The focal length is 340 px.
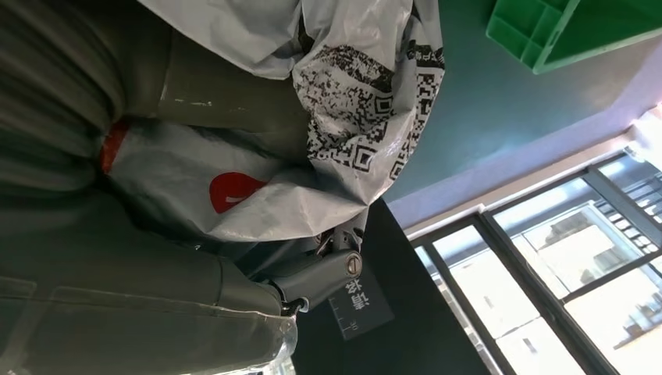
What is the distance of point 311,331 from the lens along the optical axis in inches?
12.62
